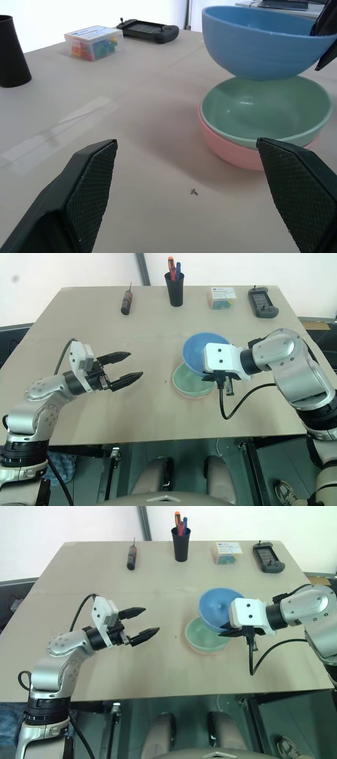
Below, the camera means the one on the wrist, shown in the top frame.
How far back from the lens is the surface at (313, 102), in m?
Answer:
About 0.242 meters.
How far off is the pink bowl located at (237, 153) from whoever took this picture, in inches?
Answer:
8.5 inches or so.
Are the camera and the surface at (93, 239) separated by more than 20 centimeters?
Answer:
No
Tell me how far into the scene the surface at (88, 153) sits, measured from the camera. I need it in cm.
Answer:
I'd estimate 7.7 centimeters.
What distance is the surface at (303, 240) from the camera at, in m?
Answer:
0.068 meters.
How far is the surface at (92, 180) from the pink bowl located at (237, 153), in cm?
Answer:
~17.5 centimeters
